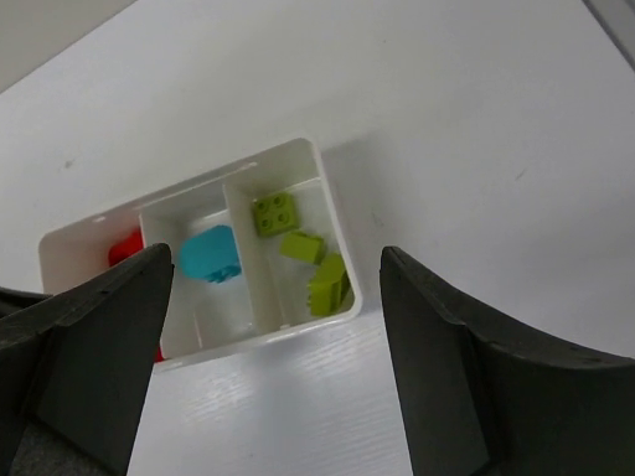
Let's figure out how wide the yellow-green lego at 274,211 is. [metres] Answer in JSON.
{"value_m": 0.038}
From this vantage point, how far off is the yellow-green lego at 274,211 in metres? Answer in JSON.
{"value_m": 0.433}
